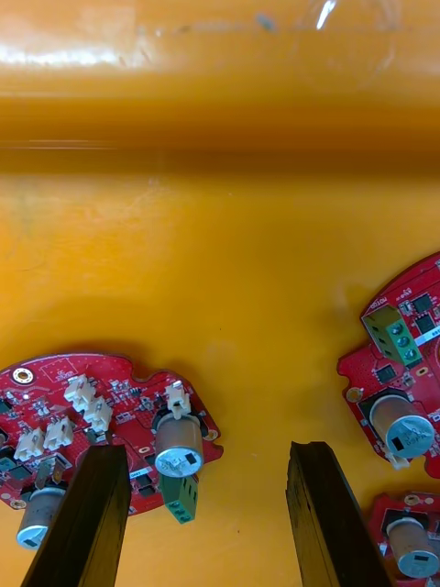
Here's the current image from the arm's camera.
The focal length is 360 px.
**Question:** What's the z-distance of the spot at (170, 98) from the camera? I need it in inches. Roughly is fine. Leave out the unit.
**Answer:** 4

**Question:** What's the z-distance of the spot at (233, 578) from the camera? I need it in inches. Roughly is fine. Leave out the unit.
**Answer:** 7

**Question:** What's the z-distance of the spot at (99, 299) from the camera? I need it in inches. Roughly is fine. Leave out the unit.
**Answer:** 5

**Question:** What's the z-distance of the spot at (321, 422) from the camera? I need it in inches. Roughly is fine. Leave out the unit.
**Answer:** 6

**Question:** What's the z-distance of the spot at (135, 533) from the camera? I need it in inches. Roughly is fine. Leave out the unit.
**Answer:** 6

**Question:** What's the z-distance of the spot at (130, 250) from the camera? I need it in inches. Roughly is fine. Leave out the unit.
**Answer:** 5

